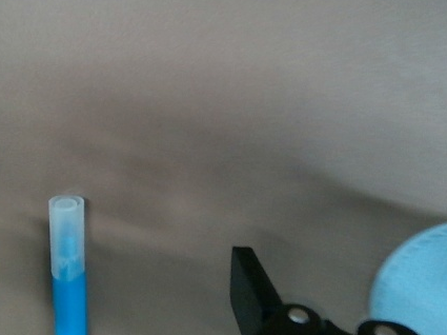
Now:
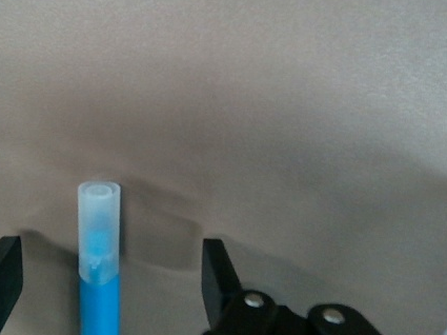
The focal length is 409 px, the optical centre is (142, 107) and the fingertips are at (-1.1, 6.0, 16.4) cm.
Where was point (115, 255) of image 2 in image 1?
[81, 256]
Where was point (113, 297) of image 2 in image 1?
[80, 291]
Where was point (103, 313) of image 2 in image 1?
[71, 304]
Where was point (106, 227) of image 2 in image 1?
[73, 233]
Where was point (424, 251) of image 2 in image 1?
[340, 251]
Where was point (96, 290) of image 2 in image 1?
[64, 285]
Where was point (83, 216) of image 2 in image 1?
[53, 224]
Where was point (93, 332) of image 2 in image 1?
[63, 320]
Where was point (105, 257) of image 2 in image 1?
[72, 258]
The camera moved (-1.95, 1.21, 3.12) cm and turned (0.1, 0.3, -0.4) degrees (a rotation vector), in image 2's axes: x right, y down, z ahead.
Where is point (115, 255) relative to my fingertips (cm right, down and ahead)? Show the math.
In image 1: (81, 256)
Lens distortion: small
Corrected for the turn = (81, 256) rotated by (-0.1, -0.3, 0.4) degrees = (78, 256)
Shift in x = 78 − 115 = -37 px
Pixels from centre = 78 − 142 = -64 px
Depth = (focal length × move right − pixels from centre × move ahead) / shift = (409 × (-1.95) − (-64) × 3.12) / (-37) = (-797.55 − (-199.68)) / (-37) = -597.87 / (-37) = 16.2 cm
Right of the camera = (x − centre x) × depth / focal length = (115 − 142) × 16.2 / 409 = -1.1 cm
Down from the camera = (y − centre y) × depth / focal length = (255 − 107) × 16.2 / 409 = 5.9 cm
From the fingertips = (right, down, depth) − fingertips = (-1.1, 5.9, 16.2) − (-1.1, 6.0, 16.4) = (0.0, -0.1, -0.2) cm
Between the fingers? yes
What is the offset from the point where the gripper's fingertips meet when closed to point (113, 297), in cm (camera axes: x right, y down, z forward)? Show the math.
In image 1: (80, 291)
Lens distortion: small
Corrected for the turn = (80, 291) rotated by (-0.1, -0.3, 0.4) degrees = (76, 292)
Shift in x = 76 − 113 = -37 px
Pixels from centre = 76 − 142 = -66 px
Depth = (focal length × move right − pixels from centre × move ahead) / shift = (409 × (-1.95) − (-66) × 3.12) / (-37) = (-797.55 − (-205.92)) / (-37) = -591.63 / (-37) = 16.0 cm
Right of the camera = (x − centre x) × depth / focal length = (113 − 142) × 16.0 / 409 = -1.1 cm
Down from the camera = (y − centre y) × depth / focal length = (297 − 107) × 16.0 / 409 = 7.4 cm
From the fingertips = (right, down, depth) − fingertips = (-1.1, 7.4, 16.0) − (-1.1, 6.0, 16.4) = (0.0, 1.4, -0.4) cm
Between the fingers? maybe
